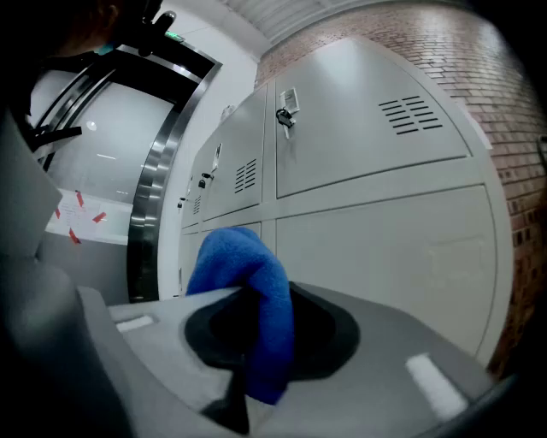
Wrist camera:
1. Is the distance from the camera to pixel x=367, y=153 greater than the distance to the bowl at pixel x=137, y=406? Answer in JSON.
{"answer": null}
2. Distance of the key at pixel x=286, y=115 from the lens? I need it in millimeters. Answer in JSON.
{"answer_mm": 172}
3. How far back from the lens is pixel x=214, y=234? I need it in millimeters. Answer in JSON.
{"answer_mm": 101}
